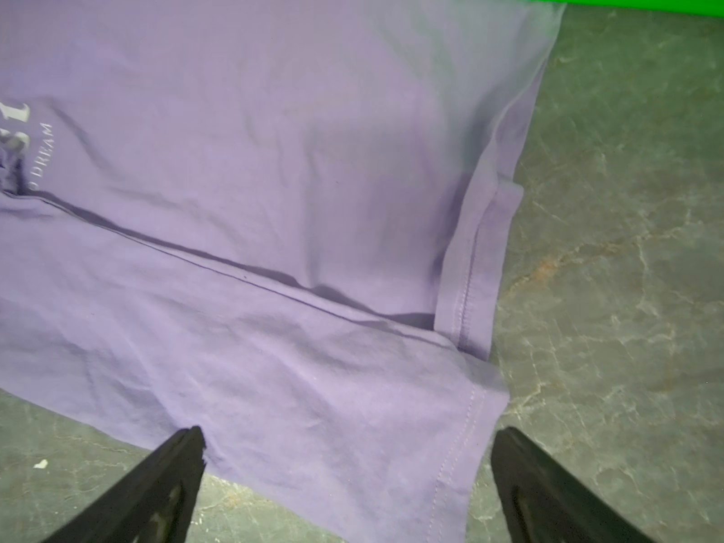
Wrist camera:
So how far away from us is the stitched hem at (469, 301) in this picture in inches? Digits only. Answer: 8.3
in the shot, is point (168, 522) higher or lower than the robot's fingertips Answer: lower
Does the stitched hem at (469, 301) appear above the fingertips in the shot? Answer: yes
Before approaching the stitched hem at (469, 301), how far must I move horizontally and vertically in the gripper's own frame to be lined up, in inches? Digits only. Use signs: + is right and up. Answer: +3.3, -1.0
